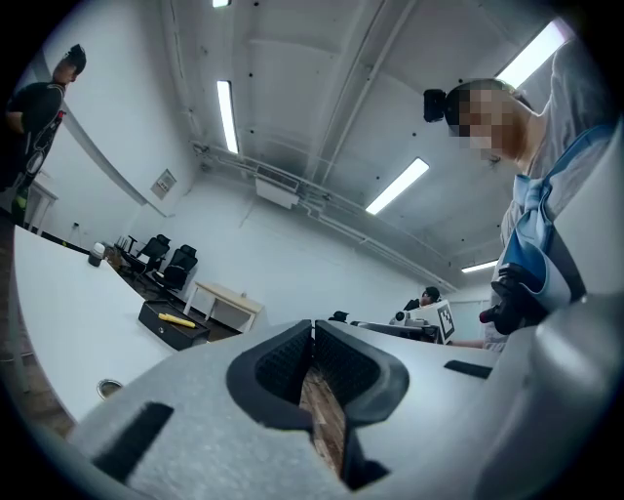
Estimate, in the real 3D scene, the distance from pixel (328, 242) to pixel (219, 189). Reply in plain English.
About 3.01 m.
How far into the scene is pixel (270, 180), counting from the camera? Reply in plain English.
Its depth is about 2.72 m.
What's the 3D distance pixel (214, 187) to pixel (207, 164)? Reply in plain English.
Somewhere around 0.74 m.
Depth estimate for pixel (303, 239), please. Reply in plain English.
Depth: 3.38 m.
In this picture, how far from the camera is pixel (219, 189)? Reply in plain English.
Depth: 3.20 m.
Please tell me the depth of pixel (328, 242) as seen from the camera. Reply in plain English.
Somewhere near 3.50 m.
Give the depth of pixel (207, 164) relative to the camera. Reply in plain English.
It's about 3.08 m away.
